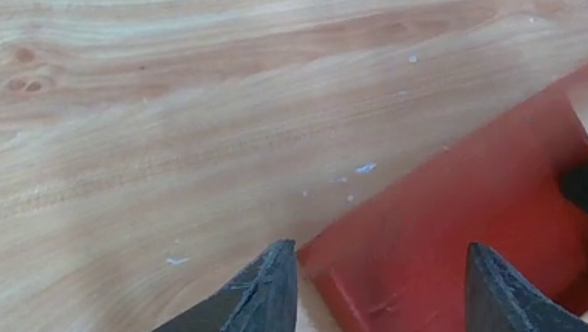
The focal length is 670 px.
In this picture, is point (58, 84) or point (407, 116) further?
point (407, 116)

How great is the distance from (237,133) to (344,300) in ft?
0.236

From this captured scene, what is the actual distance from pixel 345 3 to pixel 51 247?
0.144m

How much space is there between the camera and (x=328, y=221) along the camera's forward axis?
0.252 meters

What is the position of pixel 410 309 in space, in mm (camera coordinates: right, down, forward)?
(44, 54, 247)

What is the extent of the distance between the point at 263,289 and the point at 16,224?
0.450ft

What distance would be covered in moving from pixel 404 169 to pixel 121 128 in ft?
0.351

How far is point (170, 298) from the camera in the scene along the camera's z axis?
23.0 centimetres

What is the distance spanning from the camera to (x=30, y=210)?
0.739 feet

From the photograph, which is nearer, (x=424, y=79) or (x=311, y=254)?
(x=311, y=254)

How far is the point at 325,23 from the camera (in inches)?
10.68

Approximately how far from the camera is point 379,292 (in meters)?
0.246

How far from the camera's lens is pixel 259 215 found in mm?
245

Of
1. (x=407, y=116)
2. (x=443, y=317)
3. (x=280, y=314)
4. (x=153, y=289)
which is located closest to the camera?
(x=280, y=314)

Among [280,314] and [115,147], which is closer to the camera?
[280,314]

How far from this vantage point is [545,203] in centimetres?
27.1

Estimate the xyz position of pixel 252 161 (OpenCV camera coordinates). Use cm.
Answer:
(-1.4, -0.2, 24.9)

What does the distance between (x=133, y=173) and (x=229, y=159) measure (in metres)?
0.033

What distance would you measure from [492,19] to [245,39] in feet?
0.377

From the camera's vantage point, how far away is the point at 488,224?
0.863 feet

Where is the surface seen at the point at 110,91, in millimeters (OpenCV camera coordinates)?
(-62, -25, 241)

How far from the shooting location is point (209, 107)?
0.819ft

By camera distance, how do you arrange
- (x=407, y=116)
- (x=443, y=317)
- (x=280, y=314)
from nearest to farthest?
(x=280, y=314) < (x=443, y=317) < (x=407, y=116)
